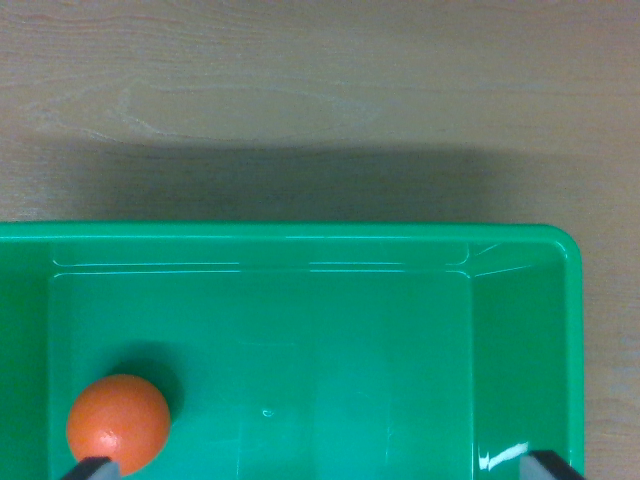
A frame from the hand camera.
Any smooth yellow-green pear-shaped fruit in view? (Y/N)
N
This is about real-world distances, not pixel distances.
Checking: how far is pixel (456, 217) from pixel (126, 160)?
11.0 inches
In three-dimensional space, how far apart are pixel (567, 113) and pixel (255, 199)?
11.0 inches
Give the depth of the bright green plastic bin at (300, 235) relative to the camera.
15.2 inches
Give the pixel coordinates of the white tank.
White tank not found
Locate the orange fruit and estimate the distance from the camera (inches).
(119, 422), 16.9 inches
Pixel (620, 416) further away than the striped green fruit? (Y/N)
No striped green fruit visible
what is distance of the light wooden table at (300, 90) to the camera
20.2 inches
